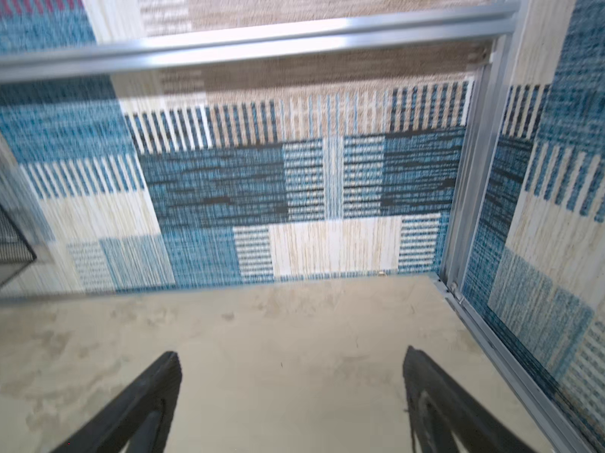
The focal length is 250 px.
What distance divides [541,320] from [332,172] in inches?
13.63

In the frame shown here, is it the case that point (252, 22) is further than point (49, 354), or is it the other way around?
point (49, 354)

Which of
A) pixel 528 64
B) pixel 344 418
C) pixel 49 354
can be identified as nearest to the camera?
pixel 344 418

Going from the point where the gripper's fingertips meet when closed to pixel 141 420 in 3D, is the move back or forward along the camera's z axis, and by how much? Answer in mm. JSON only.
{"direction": "back", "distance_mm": 24}

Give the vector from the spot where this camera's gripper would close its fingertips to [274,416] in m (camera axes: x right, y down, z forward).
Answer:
(-0.029, 0.159, 0.205)

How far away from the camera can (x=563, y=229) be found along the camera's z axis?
1.006ft

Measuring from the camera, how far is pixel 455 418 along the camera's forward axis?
70 millimetres

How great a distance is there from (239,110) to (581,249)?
46.7 centimetres

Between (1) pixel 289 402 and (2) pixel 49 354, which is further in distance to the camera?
(2) pixel 49 354

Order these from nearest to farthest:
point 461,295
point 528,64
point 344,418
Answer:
point 344,418
point 528,64
point 461,295

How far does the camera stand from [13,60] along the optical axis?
0.32 m

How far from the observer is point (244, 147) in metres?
0.43

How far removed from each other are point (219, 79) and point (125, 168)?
22.6 cm

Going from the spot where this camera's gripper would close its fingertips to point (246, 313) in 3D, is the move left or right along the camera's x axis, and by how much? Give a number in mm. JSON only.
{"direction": "left", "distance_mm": 93}

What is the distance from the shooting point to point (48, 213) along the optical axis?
1.532ft

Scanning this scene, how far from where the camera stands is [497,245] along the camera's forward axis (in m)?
0.41

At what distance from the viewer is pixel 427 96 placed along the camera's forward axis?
0.41 m

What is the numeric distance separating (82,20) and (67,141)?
0.588ft

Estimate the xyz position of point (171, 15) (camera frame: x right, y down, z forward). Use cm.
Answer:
(-18.3, -27.6, 34.6)

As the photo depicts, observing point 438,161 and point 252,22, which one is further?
point 438,161

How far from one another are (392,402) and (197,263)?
1.328ft

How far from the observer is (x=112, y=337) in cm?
40.9

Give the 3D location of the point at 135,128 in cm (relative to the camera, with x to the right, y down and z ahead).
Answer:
(-27.7, -15.3, 41.2)

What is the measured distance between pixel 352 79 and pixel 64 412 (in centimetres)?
57.6

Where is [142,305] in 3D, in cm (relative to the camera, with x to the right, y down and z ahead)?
(-29.9, 13.9, 46.8)

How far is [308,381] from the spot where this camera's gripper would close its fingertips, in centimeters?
27.6

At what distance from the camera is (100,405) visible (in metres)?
0.32
